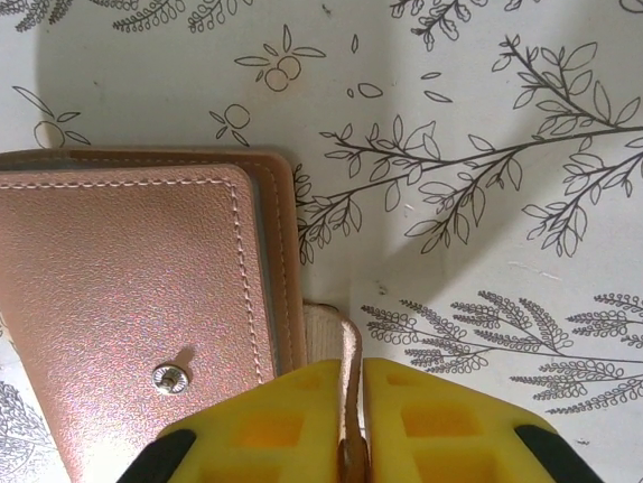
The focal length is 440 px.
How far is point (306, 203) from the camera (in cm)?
10.4
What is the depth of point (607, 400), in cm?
10.8
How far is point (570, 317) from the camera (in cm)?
10.2
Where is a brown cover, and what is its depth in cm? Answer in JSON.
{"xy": [124, 263], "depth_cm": 9.5}
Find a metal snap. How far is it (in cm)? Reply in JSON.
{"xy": [169, 377], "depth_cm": 10.4}
